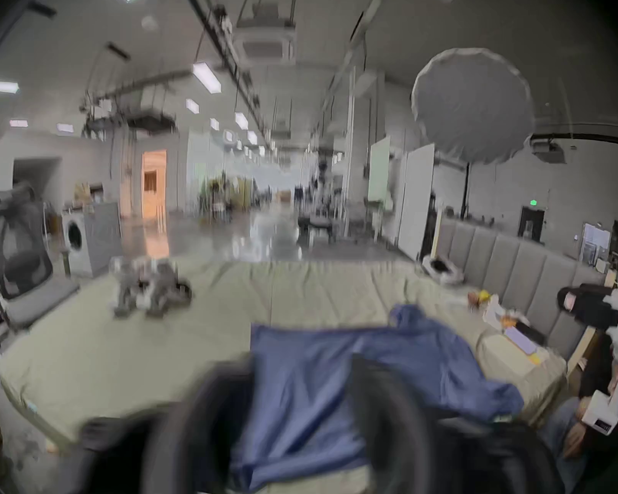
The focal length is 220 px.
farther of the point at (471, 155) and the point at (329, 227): point at (329, 227)
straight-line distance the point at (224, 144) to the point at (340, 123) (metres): 4.12
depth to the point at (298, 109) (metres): 7.02
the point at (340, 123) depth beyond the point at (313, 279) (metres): 5.87
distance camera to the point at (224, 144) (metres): 6.89
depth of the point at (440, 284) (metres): 1.03
